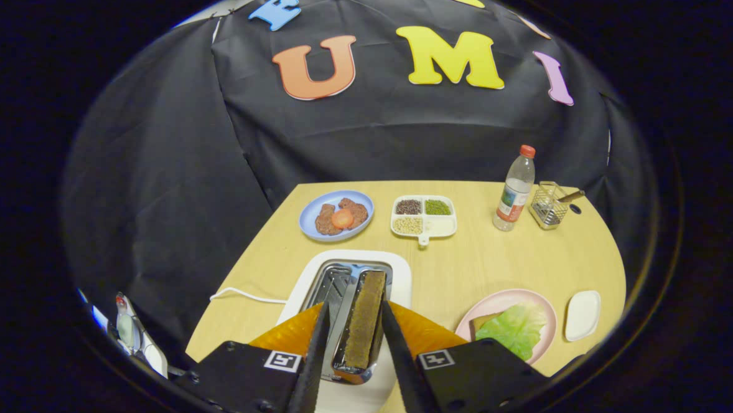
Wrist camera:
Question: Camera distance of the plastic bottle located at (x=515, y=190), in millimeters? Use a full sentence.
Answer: The camera sees the plastic bottle located at (x=515, y=190) at a depth of 343 millimeters.

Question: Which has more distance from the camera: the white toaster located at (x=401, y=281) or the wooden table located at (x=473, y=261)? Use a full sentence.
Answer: Of the wooden table located at (x=473, y=261) and the white toaster located at (x=401, y=281), the one with the larger depth is the wooden table.

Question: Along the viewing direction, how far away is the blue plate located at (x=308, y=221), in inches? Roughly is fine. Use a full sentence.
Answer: Relative to the camera, the blue plate located at (x=308, y=221) sits at a depth of 21 inches.

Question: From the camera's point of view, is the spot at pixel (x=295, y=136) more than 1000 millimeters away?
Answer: No

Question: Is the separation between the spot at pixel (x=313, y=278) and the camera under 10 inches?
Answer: Yes

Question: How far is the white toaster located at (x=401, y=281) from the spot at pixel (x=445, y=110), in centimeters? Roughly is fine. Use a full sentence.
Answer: The distance of the white toaster located at (x=401, y=281) from the spot at pixel (x=445, y=110) is about 68 centimeters.

